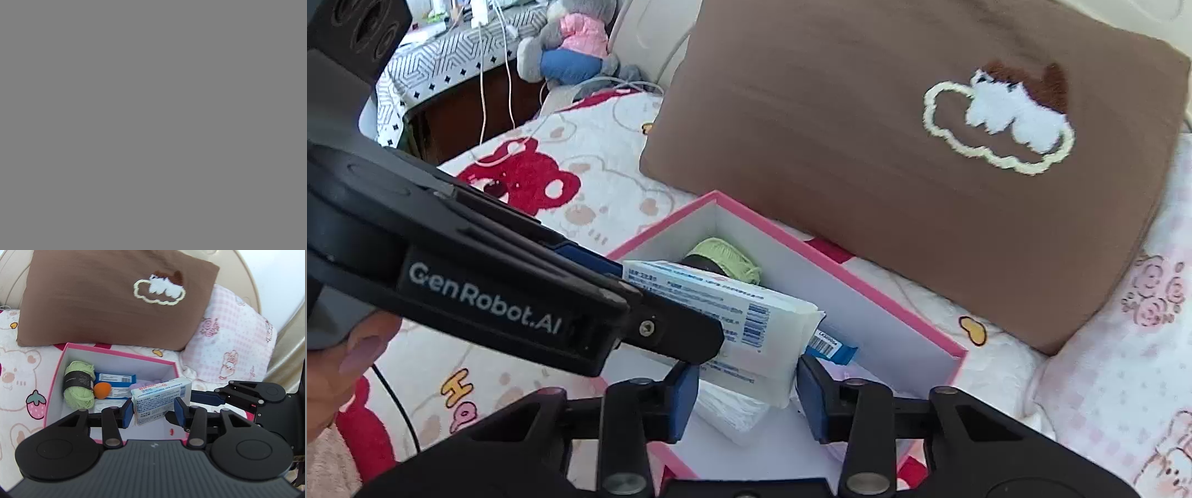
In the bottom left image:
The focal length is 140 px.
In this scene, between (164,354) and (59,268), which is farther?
(164,354)

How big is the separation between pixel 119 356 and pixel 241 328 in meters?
0.51

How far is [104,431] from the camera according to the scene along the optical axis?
0.07m

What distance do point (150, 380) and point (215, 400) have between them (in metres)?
0.28

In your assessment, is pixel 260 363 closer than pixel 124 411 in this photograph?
No

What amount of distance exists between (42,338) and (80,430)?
0.41 meters

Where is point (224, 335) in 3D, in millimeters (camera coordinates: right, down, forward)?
(277, -126, 495)

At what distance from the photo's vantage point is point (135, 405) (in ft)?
0.46

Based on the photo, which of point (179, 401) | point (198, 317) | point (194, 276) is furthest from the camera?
point (198, 317)

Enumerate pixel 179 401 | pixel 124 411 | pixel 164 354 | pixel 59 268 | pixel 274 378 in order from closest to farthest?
pixel 124 411 < pixel 179 401 < pixel 59 268 < pixel 164 354 < pixel 274 378

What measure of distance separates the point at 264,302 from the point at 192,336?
49.4 cm

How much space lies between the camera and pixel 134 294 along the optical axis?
359 mm

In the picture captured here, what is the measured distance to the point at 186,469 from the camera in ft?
0.14

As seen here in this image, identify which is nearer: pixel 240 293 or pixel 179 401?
pixel 179 401

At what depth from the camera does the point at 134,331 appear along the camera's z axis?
43.0cm

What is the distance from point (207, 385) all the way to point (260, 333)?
395mm

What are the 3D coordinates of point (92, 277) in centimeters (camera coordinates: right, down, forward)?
(-16.7, -24.5, 30.2)

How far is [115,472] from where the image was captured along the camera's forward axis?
0.04 meters

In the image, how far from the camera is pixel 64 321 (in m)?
0.33

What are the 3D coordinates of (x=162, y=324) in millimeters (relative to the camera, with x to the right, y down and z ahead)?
(26, -138, 437)

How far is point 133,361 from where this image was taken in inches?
14.12

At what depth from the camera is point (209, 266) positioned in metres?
0.36

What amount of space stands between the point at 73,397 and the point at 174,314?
1.197 feet
